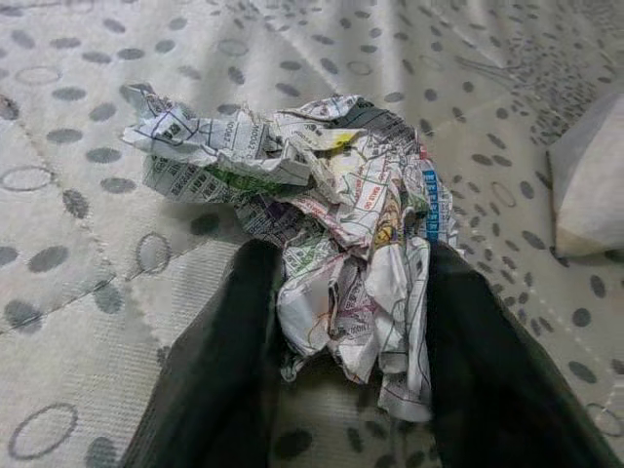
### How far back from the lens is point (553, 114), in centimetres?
Looks like 17.5 centimetres.

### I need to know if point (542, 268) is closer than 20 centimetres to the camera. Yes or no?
yes

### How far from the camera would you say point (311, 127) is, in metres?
About 0.110 metres.

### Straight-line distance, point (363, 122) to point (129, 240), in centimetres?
Just about 7.1 centimetres.

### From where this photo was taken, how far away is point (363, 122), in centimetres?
It's 11.5 centimetres away.

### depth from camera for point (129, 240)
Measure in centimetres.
Somewhere near 9.2 centimetres.

